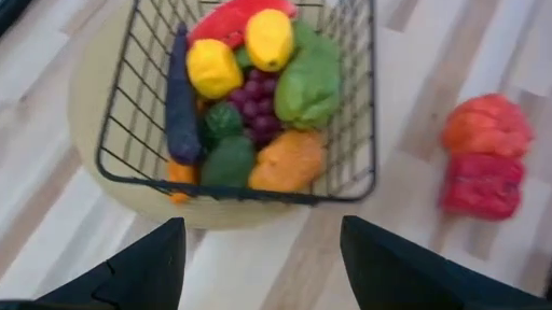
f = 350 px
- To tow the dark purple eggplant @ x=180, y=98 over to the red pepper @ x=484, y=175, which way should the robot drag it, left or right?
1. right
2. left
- 1. right
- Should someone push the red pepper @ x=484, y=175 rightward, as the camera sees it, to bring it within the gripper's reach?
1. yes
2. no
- 2. no
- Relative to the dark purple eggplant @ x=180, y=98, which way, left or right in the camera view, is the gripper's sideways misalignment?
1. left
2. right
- 2. right
